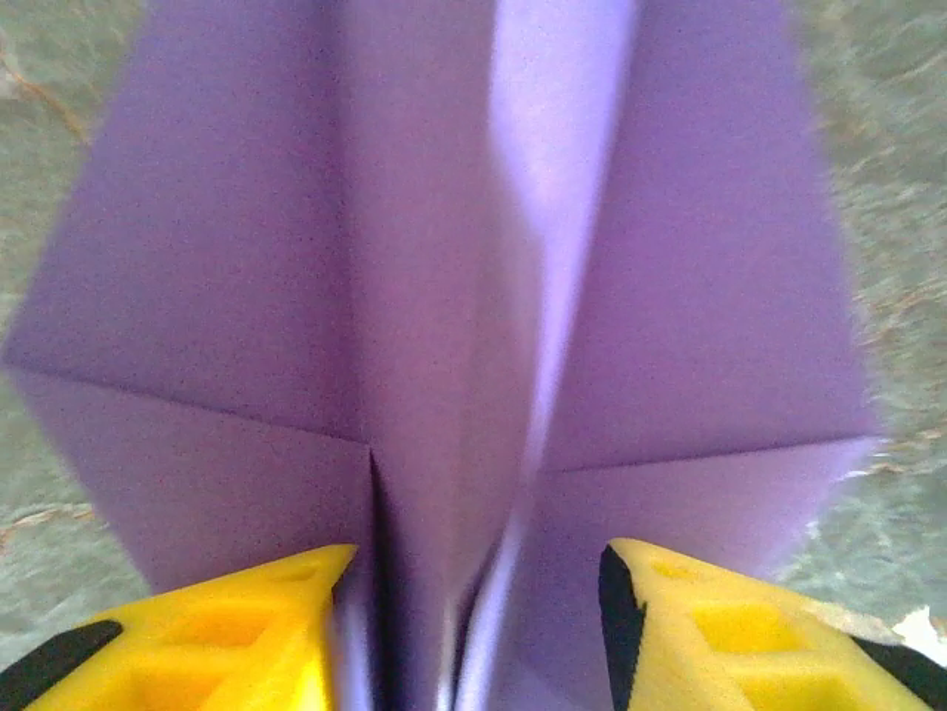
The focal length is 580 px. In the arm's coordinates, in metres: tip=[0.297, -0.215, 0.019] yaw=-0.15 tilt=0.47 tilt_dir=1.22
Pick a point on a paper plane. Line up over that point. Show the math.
Paper plane: at (444, 267)
Going straight down, the gripper lands at: (468, 552)
Error right in the image ~ -0.004 m
Error up in the image ~ 0.051 m
Image right, in the arm's axes = (cos(yaw), sin(yaw)) = (cos(-0.15), sin(-0.15)) = (0.989, -0.149)
Image up, in the arm's axes = (-sin(yaw), cos(yaw)) = (0.149, 0.989)
Move = error right * image right + error up * image up = -0.004 * (0.989, -0.149) + 0.051 * (0.149, 0.989) = (0.004, 0.051) m
Target = tip + move = (0.297, -0.215) + (0.004, 0.051) = (0.301, -0.164) m
Length of the move = sqrt(0.004**2 + 0.051**2) = 0.051 m
Already lined up (within 0.02 m)? 0.051 >= 0.02, so no
